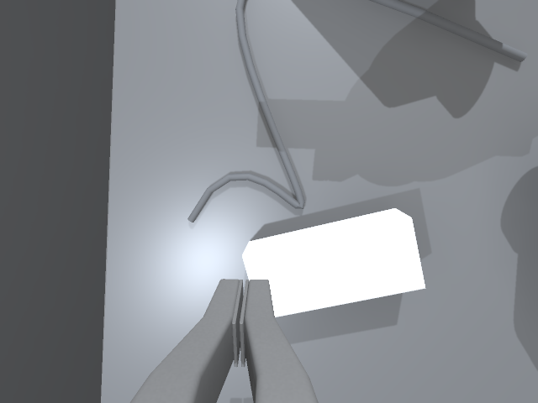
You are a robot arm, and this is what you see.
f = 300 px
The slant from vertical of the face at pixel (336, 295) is 90°.
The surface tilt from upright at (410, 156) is 90°.
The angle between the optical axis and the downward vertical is 11°.
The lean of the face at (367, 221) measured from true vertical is 0°.
